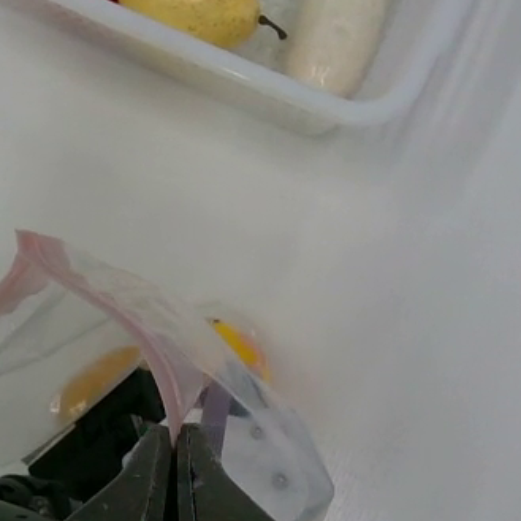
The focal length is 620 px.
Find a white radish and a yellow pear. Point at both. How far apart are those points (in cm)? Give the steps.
White radish: at (336, 37), depth ~ 38.5 cm
Yellow pear: at (206, 0), depth ~ 36.9 cm
Offset across the image ~ 8.3 cm
Depth offset = 38.5 - 36.9 = 1.6 cm
Straight-line distance = sqrt(offset across the image**2 + depth offset**2) = sqrt(8.3**2 + 1.6**2) = 8.5 cm
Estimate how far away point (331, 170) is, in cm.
43.5
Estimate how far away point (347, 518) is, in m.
0.404
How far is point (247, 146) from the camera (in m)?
0.436
